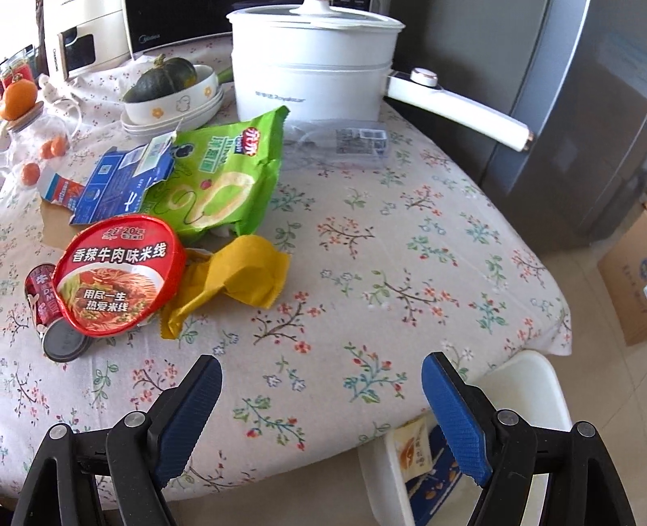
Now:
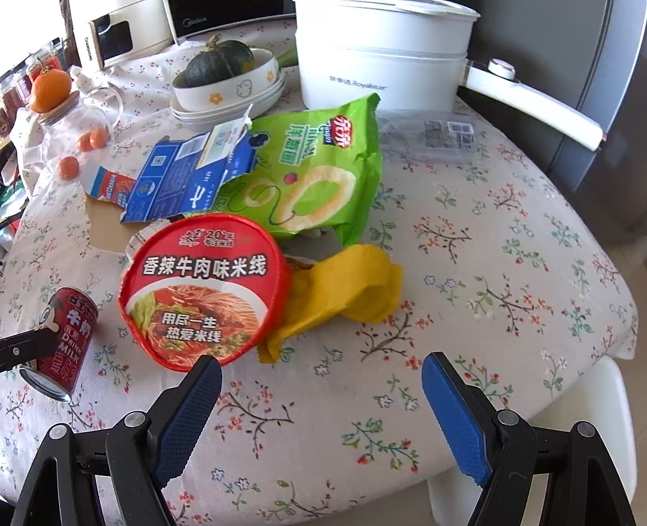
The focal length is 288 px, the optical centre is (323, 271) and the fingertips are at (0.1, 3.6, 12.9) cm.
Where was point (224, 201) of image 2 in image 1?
[151, 205]
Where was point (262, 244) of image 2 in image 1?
[164, 235]
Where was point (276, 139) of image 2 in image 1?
[200, 150]
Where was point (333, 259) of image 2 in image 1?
[224, 248]
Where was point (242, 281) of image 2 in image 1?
[147, 263]
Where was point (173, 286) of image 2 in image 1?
[94, 269]
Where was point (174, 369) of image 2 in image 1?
[90, 334]
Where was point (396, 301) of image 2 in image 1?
[280, 285]
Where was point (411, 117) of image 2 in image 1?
[326, 126]
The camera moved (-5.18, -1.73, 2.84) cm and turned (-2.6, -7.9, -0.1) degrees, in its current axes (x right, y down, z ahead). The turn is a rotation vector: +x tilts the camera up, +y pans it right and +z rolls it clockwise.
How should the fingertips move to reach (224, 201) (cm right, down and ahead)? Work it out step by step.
Same point in image 1: (151, 205)
Lens distortion: too large to triangulate
Depth ≈ 23.0 cm
Right of the camera ≈ -8.4 cm
Down from the camera ≈ -5.9 cm
Offset = (right, down, depth) - fingertips = (-8.4, -5.9, 23.0) - (0.1, 3.6, 12.9) = (-8.5, -9.5, 10.1) cm
Between the fingers? no
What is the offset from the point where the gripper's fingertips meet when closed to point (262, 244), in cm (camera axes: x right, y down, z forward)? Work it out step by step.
Same point in image 1: (164, 235)
Lens distortion: too large to triangulate
Depth ≈ 18.8 cm
Right of the camera = (x - centre x) · depth / focal length = (262 - 323) · 18.8 / 288 = -4.0 cm
Down from the camera = (y - centre y) · depth / focal length = (244 - 271) · 18.8 / 288 = -1.8 cm
Offset = (right, down, depth) - fingertips = (-4.0, -1.8, 18.8) - (0.1, 3.6, 12.9) = (-4.1, -5.4, 5.9) cm
Between the fingers? no
